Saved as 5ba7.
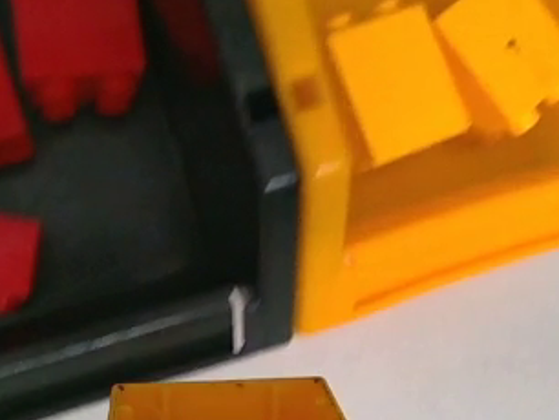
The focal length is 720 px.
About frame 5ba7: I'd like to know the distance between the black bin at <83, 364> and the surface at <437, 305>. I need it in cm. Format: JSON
{"result_cm": 12.2}
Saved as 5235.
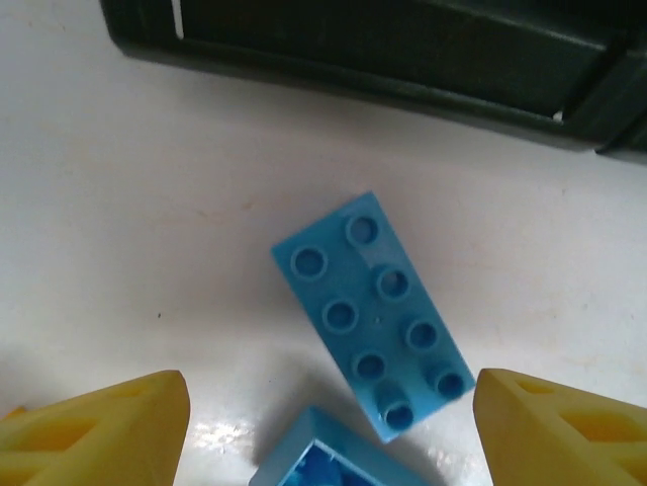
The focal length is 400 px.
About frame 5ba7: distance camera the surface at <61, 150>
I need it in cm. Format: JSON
{"result_cm": 21.2}
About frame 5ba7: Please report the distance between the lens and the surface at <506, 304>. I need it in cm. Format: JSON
{"result_cm": 24.7}
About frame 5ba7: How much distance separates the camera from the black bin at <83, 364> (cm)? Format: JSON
{"result_cm": 17.1}
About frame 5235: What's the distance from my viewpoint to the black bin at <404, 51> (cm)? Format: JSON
{"result_cm": 8.8}
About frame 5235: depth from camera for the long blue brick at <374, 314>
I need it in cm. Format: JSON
{"result_cm": 10.6}
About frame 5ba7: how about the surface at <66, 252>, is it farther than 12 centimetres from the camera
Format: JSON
{"result": true}
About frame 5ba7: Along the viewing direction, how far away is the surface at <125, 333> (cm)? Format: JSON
{"result_cm": 17.1}
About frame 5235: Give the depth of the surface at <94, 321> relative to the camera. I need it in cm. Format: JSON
{"result_cm": 11.9}
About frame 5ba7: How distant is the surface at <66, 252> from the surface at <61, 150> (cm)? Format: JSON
{"result_cm": 3.1}
